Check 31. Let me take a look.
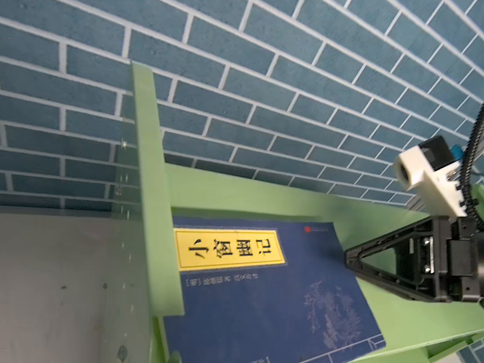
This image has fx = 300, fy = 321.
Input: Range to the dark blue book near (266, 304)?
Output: about 8.7 inches
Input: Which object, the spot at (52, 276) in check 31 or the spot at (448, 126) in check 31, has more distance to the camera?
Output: the spot at (448, 126) in check 31
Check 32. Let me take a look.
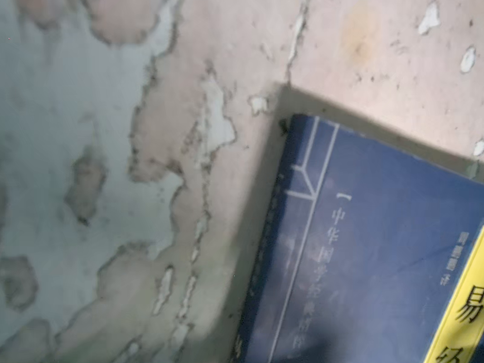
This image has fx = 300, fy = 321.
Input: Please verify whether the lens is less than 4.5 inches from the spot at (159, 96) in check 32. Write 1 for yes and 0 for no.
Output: 1
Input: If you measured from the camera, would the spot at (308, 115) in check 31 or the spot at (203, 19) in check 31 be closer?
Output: the spot at (203, 19) in check 31
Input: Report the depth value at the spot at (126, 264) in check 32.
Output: about 2.8 inches
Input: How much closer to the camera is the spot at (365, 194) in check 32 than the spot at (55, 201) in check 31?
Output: 19.6 inches
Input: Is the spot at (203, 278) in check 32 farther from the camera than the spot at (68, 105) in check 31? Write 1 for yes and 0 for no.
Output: 0
